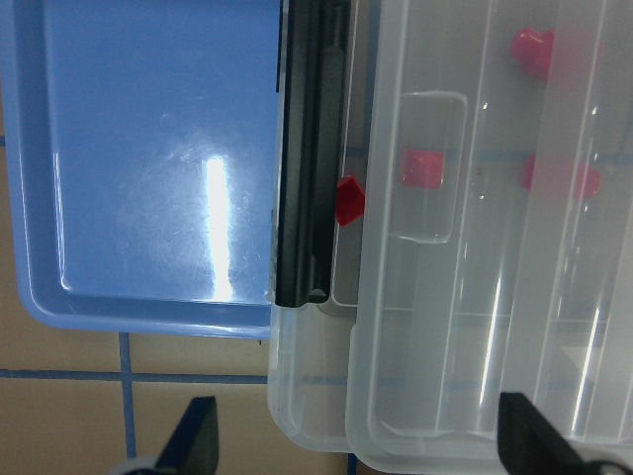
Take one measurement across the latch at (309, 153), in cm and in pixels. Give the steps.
Actual size ≈ 3.4 cm
Edge pixels: (282, 152), (341, 155)
Size in pixels = √((341 − 282)² + (155 − 152)²) = 59 px
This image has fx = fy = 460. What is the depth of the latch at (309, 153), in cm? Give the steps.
Distance = focal length × actual size / size in pixels = 460 × 3.4 / 59 = 26.5 cm
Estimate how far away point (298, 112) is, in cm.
24.2
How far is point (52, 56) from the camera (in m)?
0.398
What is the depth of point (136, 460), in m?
0.489
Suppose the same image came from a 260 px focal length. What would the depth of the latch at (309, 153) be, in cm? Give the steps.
Distance = focal length × actual size / size in pixels = 260 × 3.4 / 59 = 15.0 cm
